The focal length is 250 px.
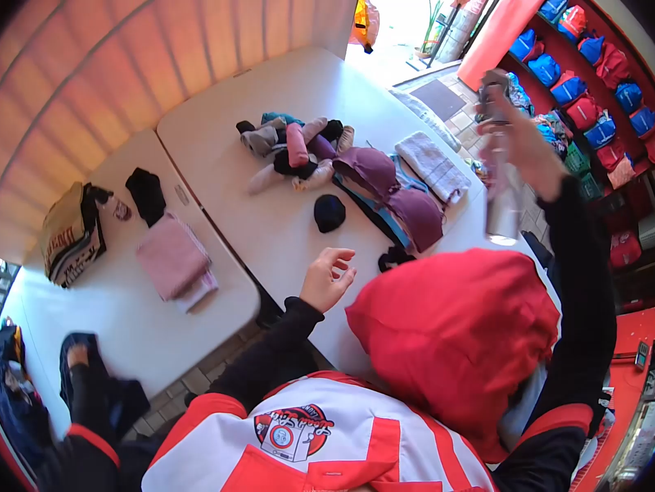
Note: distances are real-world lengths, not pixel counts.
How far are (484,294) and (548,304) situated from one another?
0.495 ft

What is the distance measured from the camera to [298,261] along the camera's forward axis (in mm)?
585

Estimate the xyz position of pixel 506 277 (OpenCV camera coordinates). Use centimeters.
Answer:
(23.6, 4.2, 27.0)

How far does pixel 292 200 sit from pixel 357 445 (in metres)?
0.537

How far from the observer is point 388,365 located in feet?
0.940

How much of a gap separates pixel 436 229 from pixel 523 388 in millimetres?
439

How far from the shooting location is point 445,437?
18.6 centimetres

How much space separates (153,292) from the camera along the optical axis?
0.471 meters

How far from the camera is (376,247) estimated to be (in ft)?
2.015

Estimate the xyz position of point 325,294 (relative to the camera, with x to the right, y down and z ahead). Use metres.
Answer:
(-0.002, 0.070, 0.362)

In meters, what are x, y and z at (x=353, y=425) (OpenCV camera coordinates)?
(0.025, 0.174, 0.198)

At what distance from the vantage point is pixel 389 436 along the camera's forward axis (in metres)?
0.187

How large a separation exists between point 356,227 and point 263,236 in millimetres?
229

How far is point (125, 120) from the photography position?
1.791 feet

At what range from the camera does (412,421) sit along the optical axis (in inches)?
8.14

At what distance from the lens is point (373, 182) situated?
574 mm
